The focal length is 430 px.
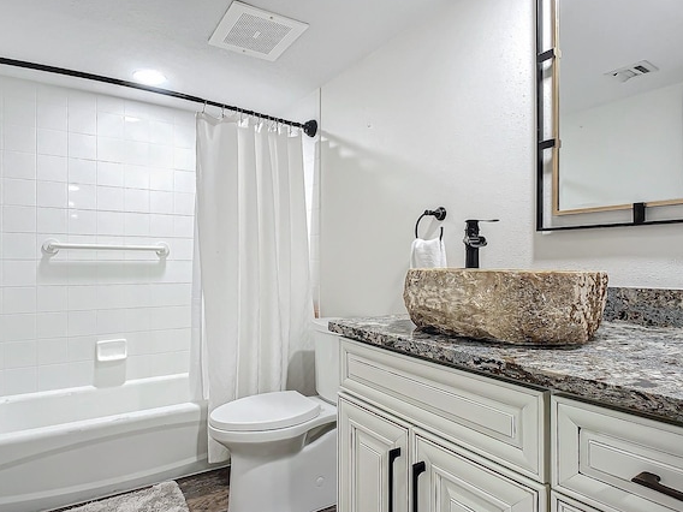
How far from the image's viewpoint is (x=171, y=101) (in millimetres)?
2825

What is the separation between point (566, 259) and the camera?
1353mm

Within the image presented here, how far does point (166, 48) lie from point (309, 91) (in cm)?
87

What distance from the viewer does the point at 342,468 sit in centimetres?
123

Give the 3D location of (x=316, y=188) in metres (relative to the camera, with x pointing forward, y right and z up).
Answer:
(2.68, -0.15, 0.42)

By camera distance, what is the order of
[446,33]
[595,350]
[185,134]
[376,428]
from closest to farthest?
[595,350], [376,428], [446,33], [185,134]

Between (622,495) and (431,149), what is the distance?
1.45 m

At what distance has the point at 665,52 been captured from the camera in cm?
117

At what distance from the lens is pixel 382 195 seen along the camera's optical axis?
211cm

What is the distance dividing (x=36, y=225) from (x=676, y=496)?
117 inches

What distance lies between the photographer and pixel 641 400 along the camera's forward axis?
583 mm

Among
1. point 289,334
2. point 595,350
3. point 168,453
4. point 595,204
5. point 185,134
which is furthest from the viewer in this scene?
point 185,134

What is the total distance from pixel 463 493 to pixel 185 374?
242 centimetres

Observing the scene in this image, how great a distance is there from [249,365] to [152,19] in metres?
1.71

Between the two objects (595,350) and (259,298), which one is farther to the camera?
(259,298)

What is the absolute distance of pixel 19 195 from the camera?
2.43 meters

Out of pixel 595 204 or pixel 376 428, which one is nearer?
pixel 376 428

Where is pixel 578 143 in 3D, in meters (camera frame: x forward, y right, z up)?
(1.33, 0.71, 0.34)

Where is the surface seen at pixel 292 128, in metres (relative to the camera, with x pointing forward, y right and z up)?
(2.67, -0.30, 0.79)

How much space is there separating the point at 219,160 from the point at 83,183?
1.01m

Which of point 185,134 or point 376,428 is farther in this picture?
point 185,134

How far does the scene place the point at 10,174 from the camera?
7.91 feet

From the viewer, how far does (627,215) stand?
1.22 m
